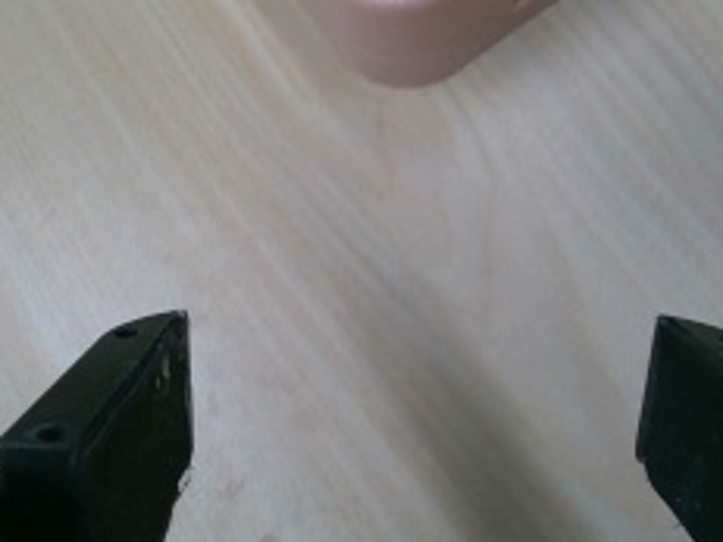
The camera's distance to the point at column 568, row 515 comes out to 14.9cm.
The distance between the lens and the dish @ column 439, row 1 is 14.4cm.
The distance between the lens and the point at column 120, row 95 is 18.5cm.
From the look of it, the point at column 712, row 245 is 15.6cm from the camera.
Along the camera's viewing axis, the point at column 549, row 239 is 16.2cm out.
